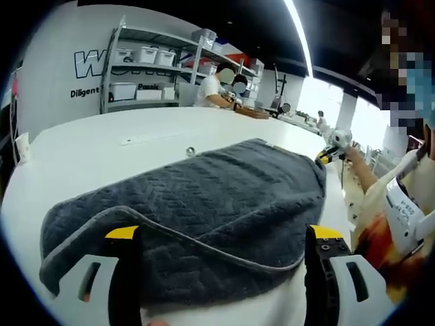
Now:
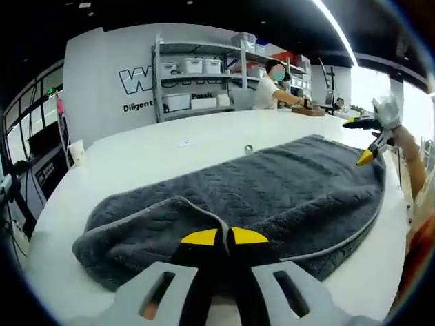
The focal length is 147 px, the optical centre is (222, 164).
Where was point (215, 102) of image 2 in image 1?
[160, 94]
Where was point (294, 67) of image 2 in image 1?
[246, 69]
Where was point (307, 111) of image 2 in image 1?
[251, 113]
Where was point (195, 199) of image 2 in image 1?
[141, 208]
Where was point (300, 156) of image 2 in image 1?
[242, 162]
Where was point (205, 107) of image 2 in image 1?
[149, 99]
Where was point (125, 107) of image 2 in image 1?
[72, 92]
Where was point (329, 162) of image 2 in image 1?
[270, 168]
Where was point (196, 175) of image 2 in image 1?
[139, 180]
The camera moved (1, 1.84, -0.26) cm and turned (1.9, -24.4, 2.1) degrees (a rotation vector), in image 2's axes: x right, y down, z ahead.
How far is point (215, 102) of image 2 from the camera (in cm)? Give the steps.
In image 1: (160, 94)
Lens distortion: too large to triangulate
Estimated depth ≈ 249.6 cm
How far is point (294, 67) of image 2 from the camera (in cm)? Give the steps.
In image 1: (246, 69)
Lens distortion: too large to triangulate
Estimated depth ≈ 292.8 cm
